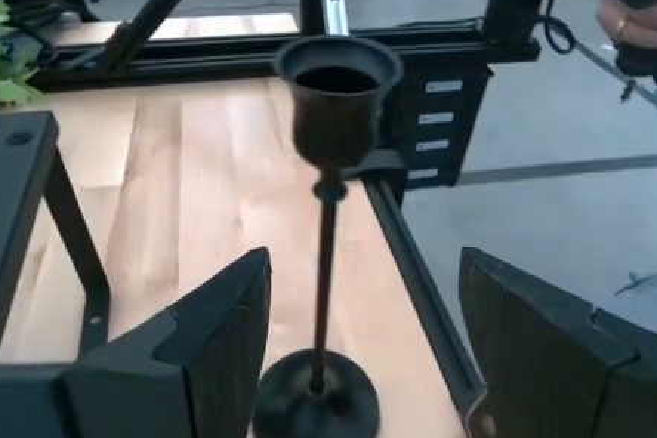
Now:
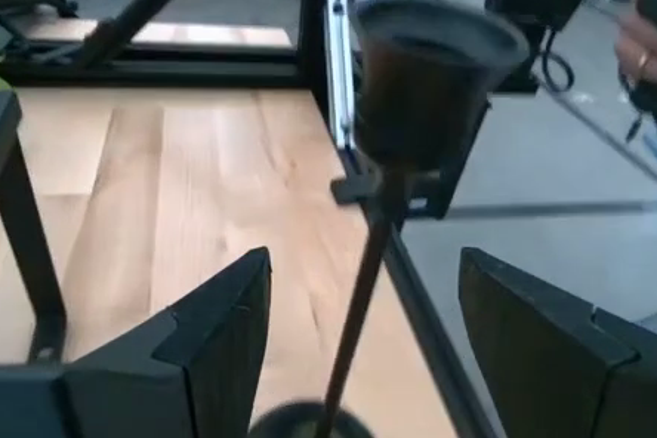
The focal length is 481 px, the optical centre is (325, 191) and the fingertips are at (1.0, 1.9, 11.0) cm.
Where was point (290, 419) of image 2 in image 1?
[293, 365]
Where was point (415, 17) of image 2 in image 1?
[325, 51]
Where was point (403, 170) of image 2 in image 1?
[336, 169]
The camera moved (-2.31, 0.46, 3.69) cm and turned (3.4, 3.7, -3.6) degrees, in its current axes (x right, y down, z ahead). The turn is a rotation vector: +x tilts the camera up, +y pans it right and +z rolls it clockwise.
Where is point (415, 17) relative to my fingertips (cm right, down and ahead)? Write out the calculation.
In image 1: (325, 51)
Lens distortion: small
Without the rotation = (325, 51) rotated by (-3.4, -3.7, 3.6) degrees = (302, 81)
Disparity in x = 302 − 415 = -113 px
Pixels from centre = 302 − 325 = -23 px
Depth = (focal length × move right − pixels from centre × move ahead) / disparity = (481 × (-2.31) − (-23) × 3.69) / (-113) = (-1111.11 − (-84.87)) / (-113) = -1026.24 / (-113) = 9.1 cm
Right of the camera = (x − centre x) × depth / focal length = (415 − 325) × 9.1 / 481 = 1.7 cm
Down from the camera = (y − centre y) × depth / focal length = (17 − 191) × 9.1 / 481 = -3.3 cm
From the fingertips = (right, down, depth) − fingertips = (1.7, -3.3, 9.1) − (1.0, 1.9, 11.0) = (0.7, -5.2, -1.9) cm
Would the fingertips close on that exact spot? no
